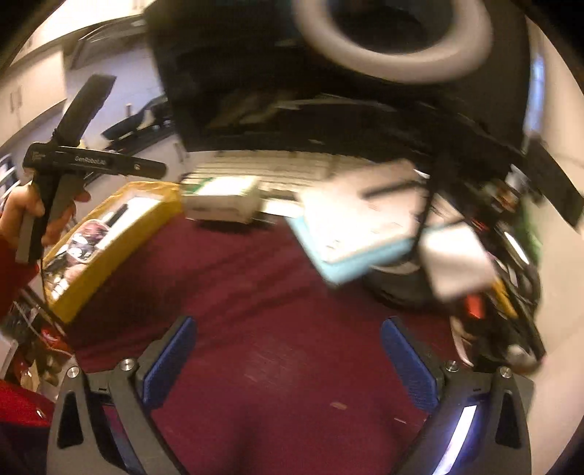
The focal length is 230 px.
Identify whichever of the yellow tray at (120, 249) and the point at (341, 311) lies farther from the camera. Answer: The yellow tray at (120, 249)
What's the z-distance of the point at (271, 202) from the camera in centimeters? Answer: Approximately 34.1 cm
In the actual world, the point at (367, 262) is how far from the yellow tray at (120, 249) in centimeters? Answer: Approximately 34.5 cm
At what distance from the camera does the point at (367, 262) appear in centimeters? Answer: Approximately 21.7 cm
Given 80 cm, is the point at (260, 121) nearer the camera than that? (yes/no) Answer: Yes
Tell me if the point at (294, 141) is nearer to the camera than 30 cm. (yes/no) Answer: No
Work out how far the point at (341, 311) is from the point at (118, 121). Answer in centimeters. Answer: Approximately 171.3 cm
